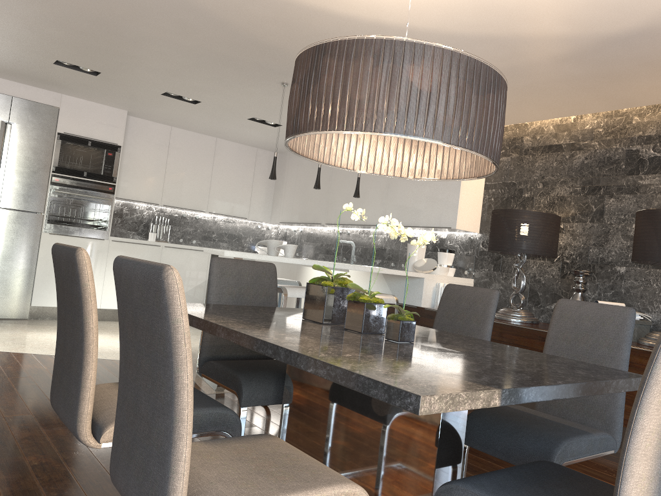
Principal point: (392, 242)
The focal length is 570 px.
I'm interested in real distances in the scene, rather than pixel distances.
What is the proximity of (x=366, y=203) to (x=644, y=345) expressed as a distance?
3.62 meters

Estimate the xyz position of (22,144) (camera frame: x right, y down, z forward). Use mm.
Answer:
(-3941, -1037, 6049)

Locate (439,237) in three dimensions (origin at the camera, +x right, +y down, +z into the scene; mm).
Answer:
(509, -47, 6151)

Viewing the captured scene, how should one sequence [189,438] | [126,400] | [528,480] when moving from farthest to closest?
[528,480] → [126,400] → [189,438]

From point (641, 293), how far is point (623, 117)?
4.83ft

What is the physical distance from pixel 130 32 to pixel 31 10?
0.63m

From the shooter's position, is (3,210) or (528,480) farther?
(3,210)

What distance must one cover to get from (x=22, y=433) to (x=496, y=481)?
248 centimetres

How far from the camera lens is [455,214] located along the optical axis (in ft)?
18.3

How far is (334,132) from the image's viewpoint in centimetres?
178

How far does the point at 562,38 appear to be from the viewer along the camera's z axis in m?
3.41

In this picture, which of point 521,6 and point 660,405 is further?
point 521,6

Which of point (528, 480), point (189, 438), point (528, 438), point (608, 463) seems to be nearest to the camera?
point (189, 438)

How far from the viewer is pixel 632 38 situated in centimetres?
330

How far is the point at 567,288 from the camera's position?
4954 mm

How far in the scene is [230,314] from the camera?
2.18 m

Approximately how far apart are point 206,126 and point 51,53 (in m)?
2.28

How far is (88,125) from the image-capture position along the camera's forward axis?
646cm

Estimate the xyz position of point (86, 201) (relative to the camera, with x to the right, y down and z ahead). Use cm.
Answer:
(-349, -46, 648)

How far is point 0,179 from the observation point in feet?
19.6

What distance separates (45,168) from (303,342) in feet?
19.2

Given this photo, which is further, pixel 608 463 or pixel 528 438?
pixel 608 463

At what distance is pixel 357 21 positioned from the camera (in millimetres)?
3515
